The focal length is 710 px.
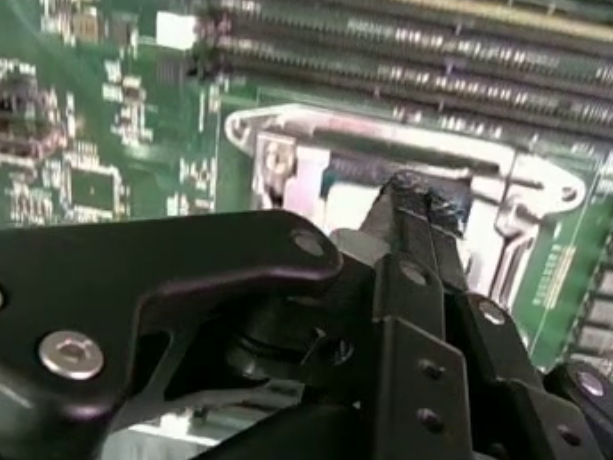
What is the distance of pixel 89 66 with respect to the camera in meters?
0.205

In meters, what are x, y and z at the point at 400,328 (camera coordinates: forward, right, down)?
(0.096, 0.013, 0.014)

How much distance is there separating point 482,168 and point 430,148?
0.015 metres

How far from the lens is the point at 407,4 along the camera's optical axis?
0.178 metres

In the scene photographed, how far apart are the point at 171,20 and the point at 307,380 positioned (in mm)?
106

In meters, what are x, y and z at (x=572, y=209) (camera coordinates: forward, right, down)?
(0.198, 0.076, -0.006)

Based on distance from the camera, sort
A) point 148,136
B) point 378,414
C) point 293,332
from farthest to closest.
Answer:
1. point 148,136
2. point 293,332
3. point 378,414

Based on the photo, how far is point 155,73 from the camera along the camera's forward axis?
203 mm

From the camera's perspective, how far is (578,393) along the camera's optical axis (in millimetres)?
111

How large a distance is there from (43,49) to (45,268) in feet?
0.463

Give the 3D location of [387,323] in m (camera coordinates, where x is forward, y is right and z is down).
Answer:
(0.097, 0.011, 0.013)

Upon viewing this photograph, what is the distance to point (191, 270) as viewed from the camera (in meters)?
0.094

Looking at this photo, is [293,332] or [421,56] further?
[421,56]

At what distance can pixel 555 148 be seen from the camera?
0.190m

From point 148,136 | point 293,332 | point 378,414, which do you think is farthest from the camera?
point 148,136

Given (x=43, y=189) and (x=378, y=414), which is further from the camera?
(x=43, y=189)

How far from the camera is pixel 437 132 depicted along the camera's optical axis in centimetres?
19.3

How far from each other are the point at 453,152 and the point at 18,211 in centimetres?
13.9

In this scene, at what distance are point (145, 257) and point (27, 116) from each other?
0.142 m

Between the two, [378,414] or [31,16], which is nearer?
[378,414]

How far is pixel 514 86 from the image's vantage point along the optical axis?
0.183 metres

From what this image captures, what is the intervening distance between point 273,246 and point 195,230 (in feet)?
0.040

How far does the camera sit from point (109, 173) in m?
0.221
